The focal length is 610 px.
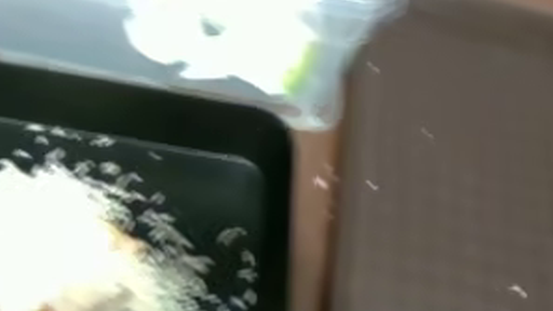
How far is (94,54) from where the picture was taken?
35.9 centimetres

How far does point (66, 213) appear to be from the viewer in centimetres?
31.6

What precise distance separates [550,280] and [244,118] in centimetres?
20.8

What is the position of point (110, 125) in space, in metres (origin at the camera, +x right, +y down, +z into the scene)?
(-0.097, -0.017, 0.348)

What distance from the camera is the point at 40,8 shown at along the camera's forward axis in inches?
12.90

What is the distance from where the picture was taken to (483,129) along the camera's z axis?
1.392 ft

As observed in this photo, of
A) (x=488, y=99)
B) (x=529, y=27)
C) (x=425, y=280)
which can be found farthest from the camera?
(x=529, y=27)

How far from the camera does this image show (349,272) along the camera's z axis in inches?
13.38

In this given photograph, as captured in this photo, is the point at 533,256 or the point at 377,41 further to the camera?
the point at 377,41

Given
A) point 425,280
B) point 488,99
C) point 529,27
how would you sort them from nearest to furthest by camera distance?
point 425,280, point 488,99, point 529,27

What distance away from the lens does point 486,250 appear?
1.218 ft

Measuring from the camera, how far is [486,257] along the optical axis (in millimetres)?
368

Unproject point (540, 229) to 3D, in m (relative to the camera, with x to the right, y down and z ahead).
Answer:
(0.165, 0.047, 0.389)

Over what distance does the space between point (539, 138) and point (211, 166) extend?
9.12 inches

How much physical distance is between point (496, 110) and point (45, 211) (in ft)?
1.009

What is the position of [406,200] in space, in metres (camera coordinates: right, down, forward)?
(0.079, 0.028, 0.377)

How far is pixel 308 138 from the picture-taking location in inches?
15.22

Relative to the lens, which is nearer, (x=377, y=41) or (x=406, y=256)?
(x=406, y=256)

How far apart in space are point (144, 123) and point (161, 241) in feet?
0.232

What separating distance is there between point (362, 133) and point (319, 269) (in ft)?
0.332

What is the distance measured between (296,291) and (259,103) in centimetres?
12.3

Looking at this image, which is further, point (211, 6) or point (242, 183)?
point (242, 183)

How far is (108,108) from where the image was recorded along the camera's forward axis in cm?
34.1
